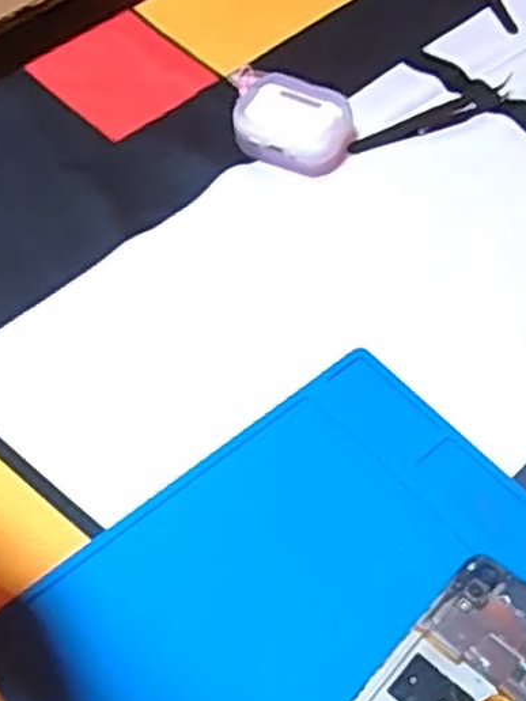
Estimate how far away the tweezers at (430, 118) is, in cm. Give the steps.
Edges: (349, 147), (506, 87)
True span across the view ≈ 10.5 cm
Apparent span = sqrt((506 - 349)^2 + (147 - 87)^2) = 168 px
Focal length ≈ 800 px
Depth = focal length * true span / apparent span = 800 * 10.5 / 168 = 50.0 cm
